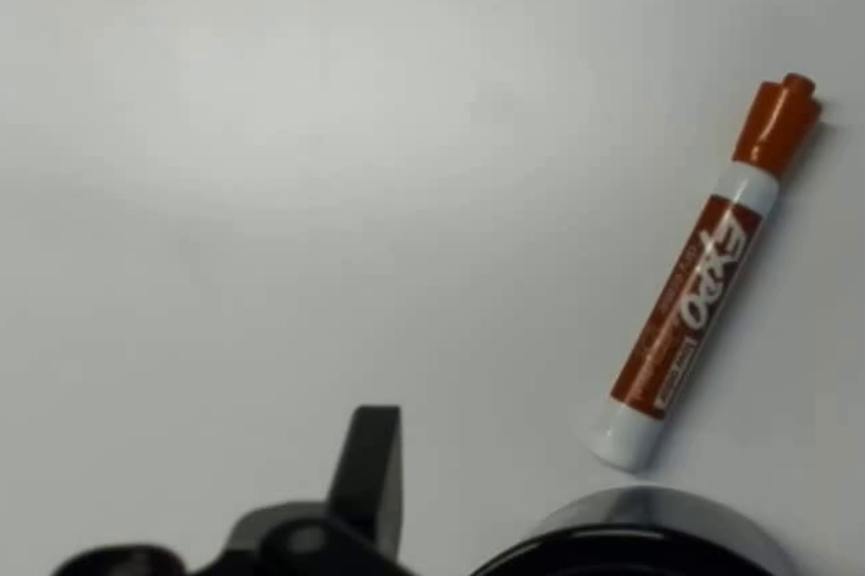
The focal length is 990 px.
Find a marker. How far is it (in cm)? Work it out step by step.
Pixel: (784, 108)
Edges: (610, 463), (802, 76)
Size in pixels = √((802 − 610)² + (463 − 76)²) = 432 px
Physical size ≈ 12.4 cm
Distance from the camera = focal length × physical size ÷ size in pixels = 990 × 12.4 ÷ 432 = 28.4 cm
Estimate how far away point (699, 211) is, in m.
0.296
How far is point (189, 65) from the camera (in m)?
0.331
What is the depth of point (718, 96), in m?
0.295
